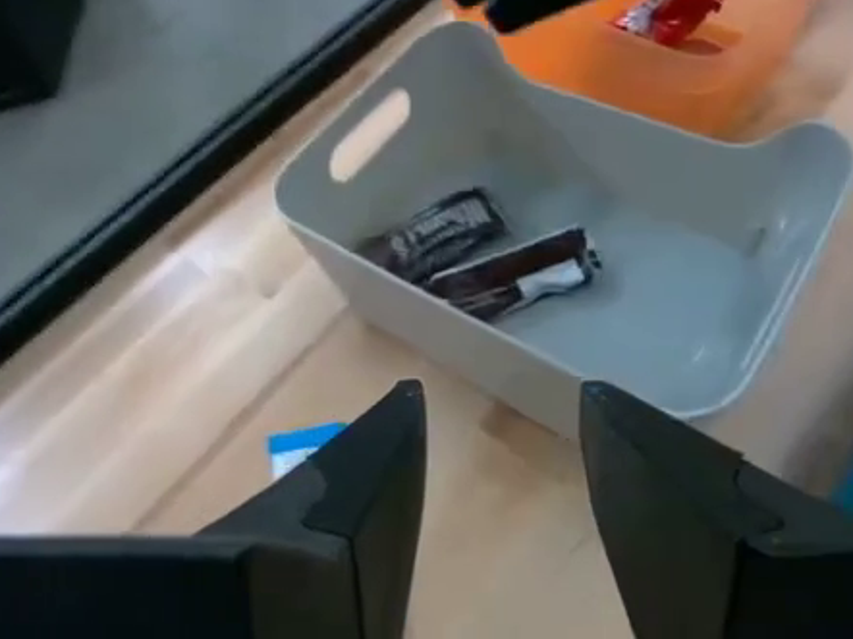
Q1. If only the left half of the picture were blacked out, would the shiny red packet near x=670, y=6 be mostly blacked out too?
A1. no

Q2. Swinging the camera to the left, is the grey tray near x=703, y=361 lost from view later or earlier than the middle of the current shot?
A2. earlier

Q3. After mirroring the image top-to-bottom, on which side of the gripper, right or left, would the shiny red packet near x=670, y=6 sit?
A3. right

